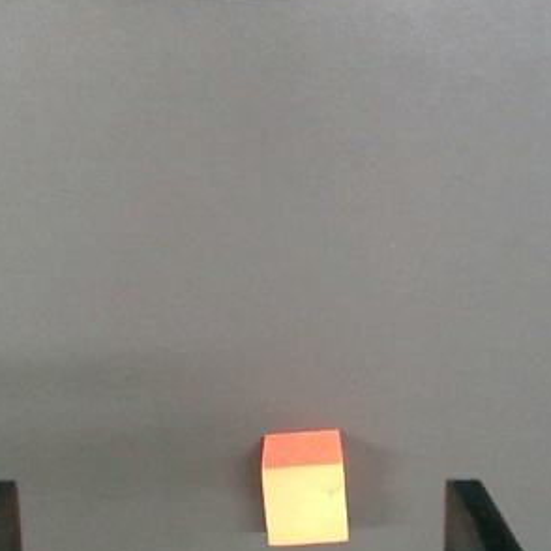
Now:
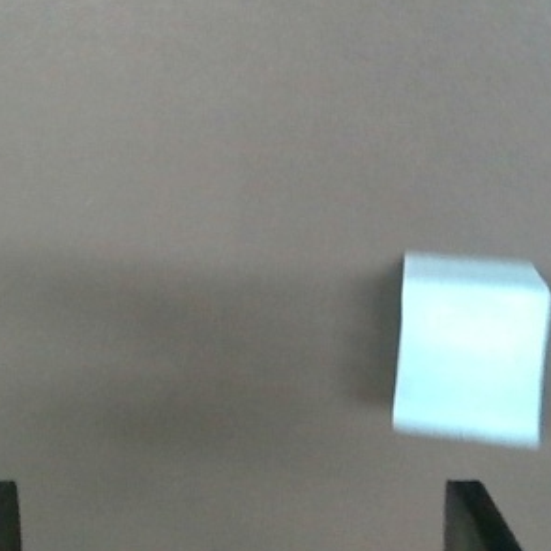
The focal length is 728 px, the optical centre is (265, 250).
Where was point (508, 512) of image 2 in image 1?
[335, 339]
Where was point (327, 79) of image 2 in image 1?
[168, 89]
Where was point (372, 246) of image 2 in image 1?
[216, 188]
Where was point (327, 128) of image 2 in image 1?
[174, 120]
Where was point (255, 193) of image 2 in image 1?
[137, 169]
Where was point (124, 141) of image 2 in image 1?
[45, 151]
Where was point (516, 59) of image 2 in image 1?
[278, 58]
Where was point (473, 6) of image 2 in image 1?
[247, 31]
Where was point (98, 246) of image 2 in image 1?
[39, 224]
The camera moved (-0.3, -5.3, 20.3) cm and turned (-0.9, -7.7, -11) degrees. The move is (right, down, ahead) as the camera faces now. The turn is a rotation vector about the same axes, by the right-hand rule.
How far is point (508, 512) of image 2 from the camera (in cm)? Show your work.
Match in image 1: (335, 339)
Lens distortion: small
Without the rotation = (335, 339) rotated by (0.9, 7.7, 11) degrees = (417, 351)
Shift in y = 351 − 512 = -161 px
Pixels from centre = 351 − 250 = 101 px
Depth = (focal length × move down − pixels from centre × move ahead) ÷ shift = (728 × (-5.3) − 101 × 20.3) ÷ (-161) = (-3858.4 − 2050.3) ÷ (-161) = -5908.7 ÷ (-161) = 36.7 cm
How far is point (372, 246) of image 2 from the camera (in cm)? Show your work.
Match in image 1: (216, 188)
Lens distortion: small
Without the rotation = (216, 188) rotated by (0.9, 7.7, 11) degrees = (327, 178)
Shift in y = 178 − 246 = -68 px
Pixels from centre = 178 − 250 = -72 px
Depth = (focal length × move down − pixels from centre × move ahead) ÷ shift = (728 × (-5.3) − (-72) × 20.3) ÷ (-68) = (-3858.4 − (-1461.6)) ÷ (-68) = -2396.8 ÷ (-68) = 35.2 cm
